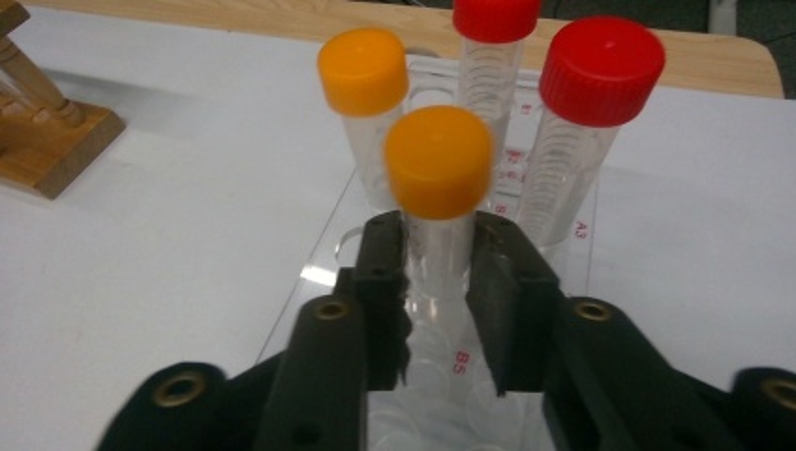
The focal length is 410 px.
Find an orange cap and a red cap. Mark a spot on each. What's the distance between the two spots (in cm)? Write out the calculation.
Orange cap: pixel (438, 145), depth ≈ 6.3 cm
Red cap: pixel (607, 57), depth ≈ 7.4 cm
Offset in the image plane ≈ 3.7 cm
Depth offset = 7.4 - 6.3 = 1.1 cm
Straight-line distance = √(offset in the image plane² + depth offset²) = √(3.7² + 1.1²) = 3.9 cm
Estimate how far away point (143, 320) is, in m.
0.196
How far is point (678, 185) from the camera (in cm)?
20.8
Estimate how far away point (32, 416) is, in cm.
17.6
